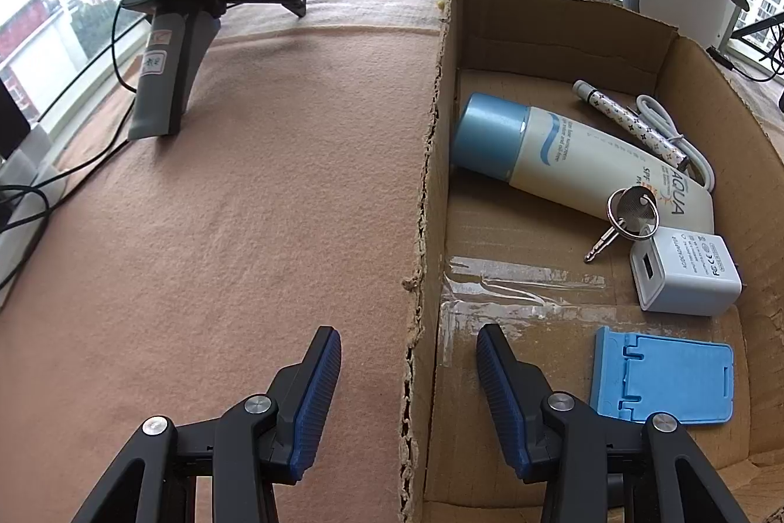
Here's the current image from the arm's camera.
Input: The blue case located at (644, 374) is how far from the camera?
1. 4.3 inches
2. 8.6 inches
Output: 1. 4.3 inches
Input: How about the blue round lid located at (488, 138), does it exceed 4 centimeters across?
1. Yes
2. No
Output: 2. No
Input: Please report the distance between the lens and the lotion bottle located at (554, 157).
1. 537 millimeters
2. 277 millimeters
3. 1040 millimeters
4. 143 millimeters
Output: 4. 143 millimeters
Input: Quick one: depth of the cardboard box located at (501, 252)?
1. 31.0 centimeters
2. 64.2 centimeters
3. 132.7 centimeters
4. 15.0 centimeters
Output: 4. 15.0 centimeters
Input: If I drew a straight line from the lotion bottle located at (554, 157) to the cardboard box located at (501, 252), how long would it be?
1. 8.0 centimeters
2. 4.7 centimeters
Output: 2. 4.7 centimeters
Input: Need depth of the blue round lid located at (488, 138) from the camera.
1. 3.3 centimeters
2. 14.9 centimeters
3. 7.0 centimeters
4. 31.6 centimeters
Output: 2. 14.9 centimeters
